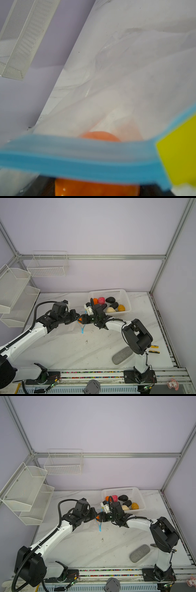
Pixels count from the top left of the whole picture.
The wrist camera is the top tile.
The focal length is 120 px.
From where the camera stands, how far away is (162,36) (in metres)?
0.223

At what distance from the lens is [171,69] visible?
19.6 centimetres

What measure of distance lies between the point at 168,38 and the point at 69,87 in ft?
1.043

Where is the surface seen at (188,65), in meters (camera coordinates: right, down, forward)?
(0.139, -0.047, 0.180)

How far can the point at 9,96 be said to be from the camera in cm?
49.4

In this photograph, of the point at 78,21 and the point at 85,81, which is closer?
the point at 85,81

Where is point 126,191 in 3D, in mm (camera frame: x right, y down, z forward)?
(16, 49, 67)

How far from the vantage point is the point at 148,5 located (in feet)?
0.891

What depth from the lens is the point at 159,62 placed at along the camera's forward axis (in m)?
0.213

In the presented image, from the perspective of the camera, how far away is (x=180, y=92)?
6.98 inches

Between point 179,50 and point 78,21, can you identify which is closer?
point 179,50

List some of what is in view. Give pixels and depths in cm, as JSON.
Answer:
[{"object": "orange", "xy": [94, 190], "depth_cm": 6.6}, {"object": "zipper", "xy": [58, 161], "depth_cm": 7.3}]

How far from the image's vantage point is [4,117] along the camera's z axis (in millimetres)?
518

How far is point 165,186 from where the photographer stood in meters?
0.073

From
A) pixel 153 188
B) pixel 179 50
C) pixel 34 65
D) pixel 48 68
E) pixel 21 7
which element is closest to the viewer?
pixel 153 188

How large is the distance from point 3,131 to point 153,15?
0.702m

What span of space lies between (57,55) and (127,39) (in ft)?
1.171

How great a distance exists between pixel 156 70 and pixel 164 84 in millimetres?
31
